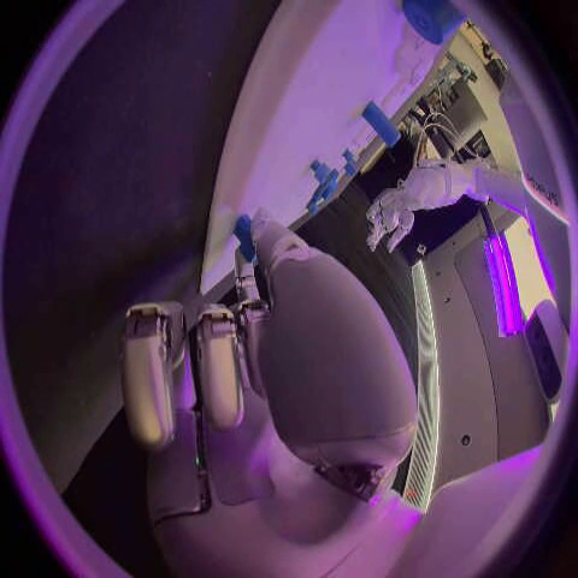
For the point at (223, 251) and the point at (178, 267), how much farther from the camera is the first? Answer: 4.3 centimeters.
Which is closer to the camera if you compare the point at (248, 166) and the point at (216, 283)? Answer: The point at (248, 166).
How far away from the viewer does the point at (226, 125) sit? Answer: 4.7 centimeters.
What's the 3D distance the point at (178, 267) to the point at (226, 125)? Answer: 8.1 centimeters.
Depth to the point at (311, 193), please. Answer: 24.7 centimeters.
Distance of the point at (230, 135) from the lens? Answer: 5.1 centimeters.
